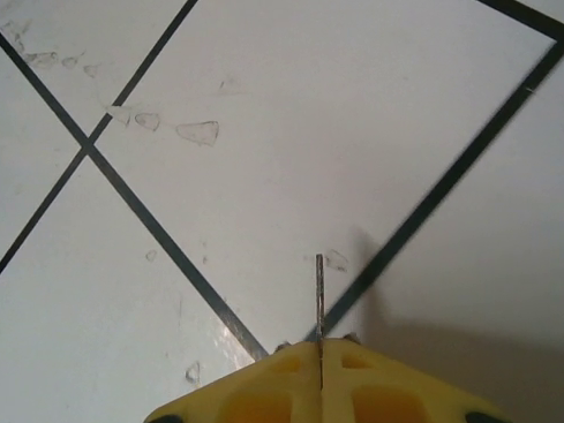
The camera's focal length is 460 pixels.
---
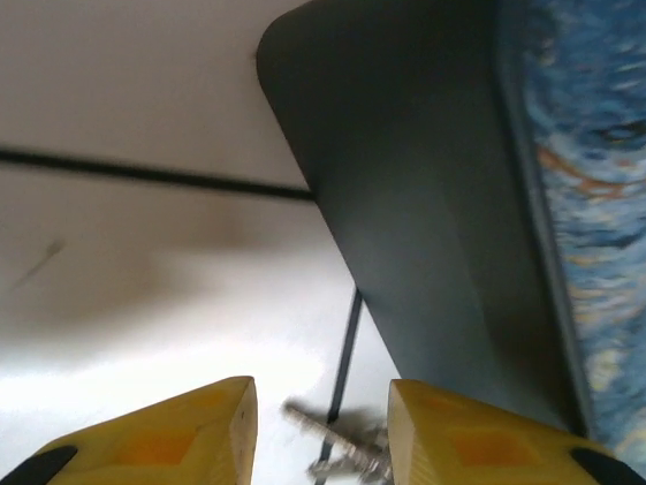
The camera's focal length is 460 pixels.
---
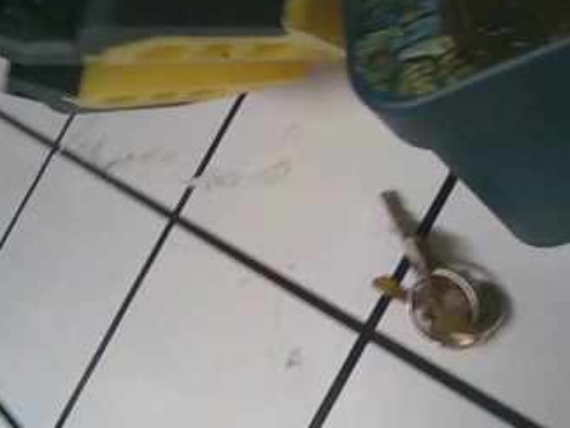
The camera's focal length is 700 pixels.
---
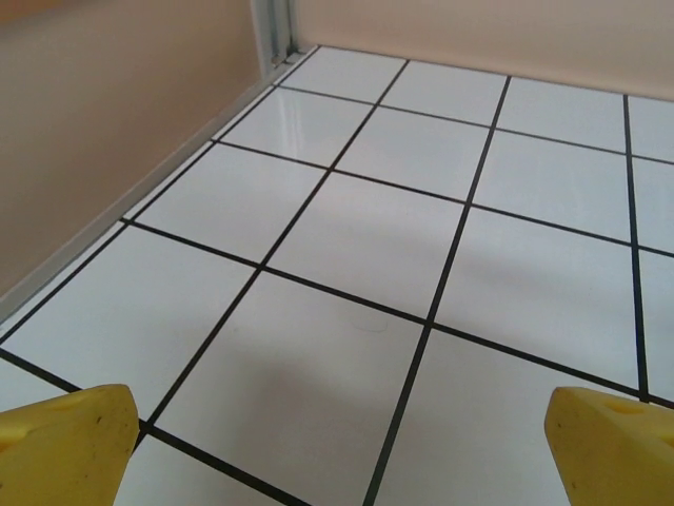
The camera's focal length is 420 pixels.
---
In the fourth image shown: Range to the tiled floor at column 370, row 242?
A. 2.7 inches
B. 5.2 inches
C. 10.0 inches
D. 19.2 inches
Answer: C.
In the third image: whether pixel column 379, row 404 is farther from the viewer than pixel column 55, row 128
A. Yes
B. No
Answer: B.
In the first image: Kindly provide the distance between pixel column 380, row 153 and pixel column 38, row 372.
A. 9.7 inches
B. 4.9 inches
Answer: B.
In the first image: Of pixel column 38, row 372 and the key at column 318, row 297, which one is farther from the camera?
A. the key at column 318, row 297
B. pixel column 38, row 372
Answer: B.
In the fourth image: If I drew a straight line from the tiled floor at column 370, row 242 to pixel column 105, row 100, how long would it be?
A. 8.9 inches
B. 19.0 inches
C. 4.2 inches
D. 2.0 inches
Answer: A.
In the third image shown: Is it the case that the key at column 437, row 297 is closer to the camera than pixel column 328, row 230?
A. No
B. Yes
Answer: B.
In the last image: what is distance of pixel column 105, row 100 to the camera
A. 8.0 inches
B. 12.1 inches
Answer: B.
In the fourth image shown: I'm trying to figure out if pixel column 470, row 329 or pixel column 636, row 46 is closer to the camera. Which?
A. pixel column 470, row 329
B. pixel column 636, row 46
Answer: A.
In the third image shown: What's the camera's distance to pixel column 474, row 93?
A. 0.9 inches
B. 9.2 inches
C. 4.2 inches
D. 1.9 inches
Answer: C.
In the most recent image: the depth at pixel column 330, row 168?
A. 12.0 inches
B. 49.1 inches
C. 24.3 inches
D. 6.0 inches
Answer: A.
